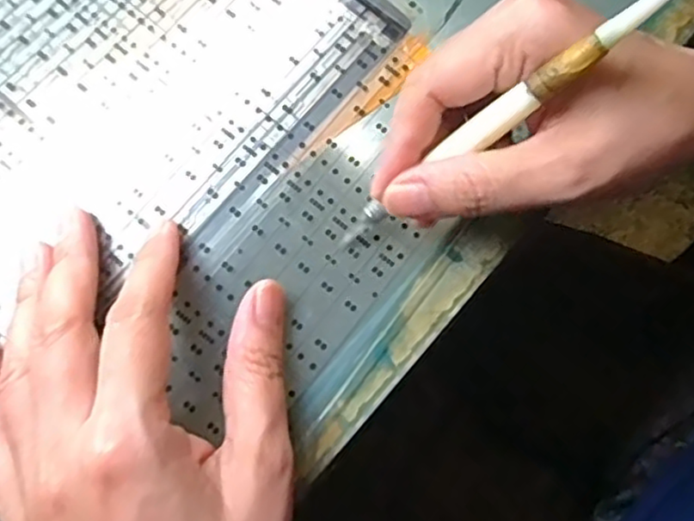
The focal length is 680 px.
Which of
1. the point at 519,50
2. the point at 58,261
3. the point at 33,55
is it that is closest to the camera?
the point at 519,50

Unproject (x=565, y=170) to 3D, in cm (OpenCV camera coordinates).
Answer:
(6.8, -2.8, 20.6)

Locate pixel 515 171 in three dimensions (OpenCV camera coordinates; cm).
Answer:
(5.3, -2.8, 20.9)

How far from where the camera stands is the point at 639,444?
1.400 feet

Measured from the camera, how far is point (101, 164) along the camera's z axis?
10.38 inches

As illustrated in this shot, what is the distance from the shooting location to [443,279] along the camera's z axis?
0.843 feet

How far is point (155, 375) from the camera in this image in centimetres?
21.5

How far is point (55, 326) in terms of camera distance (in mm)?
227

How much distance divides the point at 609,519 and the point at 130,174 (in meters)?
0.332

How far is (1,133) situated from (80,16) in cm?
5.6

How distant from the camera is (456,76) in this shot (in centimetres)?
20.9

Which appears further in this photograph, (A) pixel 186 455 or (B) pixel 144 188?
(B) pixel 144 188

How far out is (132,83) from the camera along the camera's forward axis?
267 millimetres

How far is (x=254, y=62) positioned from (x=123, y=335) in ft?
0.377

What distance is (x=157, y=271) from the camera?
233 millimetres

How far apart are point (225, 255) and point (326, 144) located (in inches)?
2.20

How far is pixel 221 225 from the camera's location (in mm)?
258

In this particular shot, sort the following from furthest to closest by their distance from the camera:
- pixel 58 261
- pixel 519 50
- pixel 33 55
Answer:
pixel 33 55 → pixel 58 261 → pixel 519 50

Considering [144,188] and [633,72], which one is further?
[144,188]

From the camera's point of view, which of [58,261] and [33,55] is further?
[33,55]

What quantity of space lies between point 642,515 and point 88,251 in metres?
0.332

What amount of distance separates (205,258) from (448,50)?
11.7cm

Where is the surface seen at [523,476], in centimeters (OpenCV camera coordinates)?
(11.3, 13.5, 45.3)
